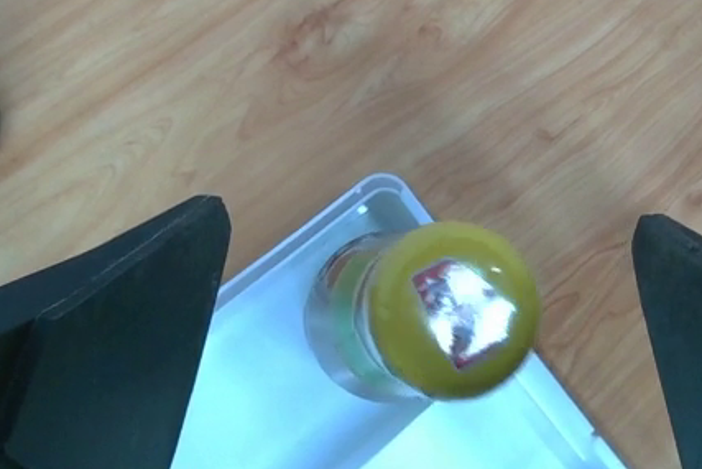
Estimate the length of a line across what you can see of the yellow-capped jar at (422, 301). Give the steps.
Physical size ≈ 3.1 cm
Edge pixels: (422, 227), (422, 397)
Size in the image = 397 - 227 = 170 px
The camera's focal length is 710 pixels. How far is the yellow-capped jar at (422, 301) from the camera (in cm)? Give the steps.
Distance = focal length * physical size / size in the image = 710 * 3.1 / 170 = 12.9 cm
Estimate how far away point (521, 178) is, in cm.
34.4
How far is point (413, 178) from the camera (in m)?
0.335
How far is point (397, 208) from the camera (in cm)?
29.4
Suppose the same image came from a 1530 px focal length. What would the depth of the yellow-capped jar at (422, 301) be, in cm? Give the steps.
Distance = focal length * physical size / size in the image = 1530 * 3.1 / 170 = 27.9 cm
